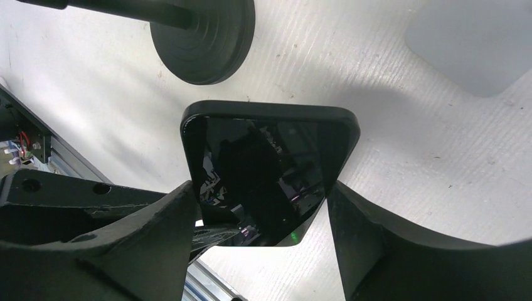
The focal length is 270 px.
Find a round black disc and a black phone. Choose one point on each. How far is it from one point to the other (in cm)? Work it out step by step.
Round black disc: pixel (202, 51), depth ≈ 23.9 cm
Black phone: pixel (268, 150), depth ≈ 11.5 cm
Gap in the image plane ≈ 10.6 cm
Depth gap = 23.9 - 11.5 = 12.4 cm
Straight-line distance = √(gap in the image plane² + depth gap²) = √(10.6² + 12.4²) = 16.3 cm
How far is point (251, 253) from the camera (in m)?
0.292
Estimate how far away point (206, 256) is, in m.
0.332
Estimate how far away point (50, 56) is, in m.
0.389
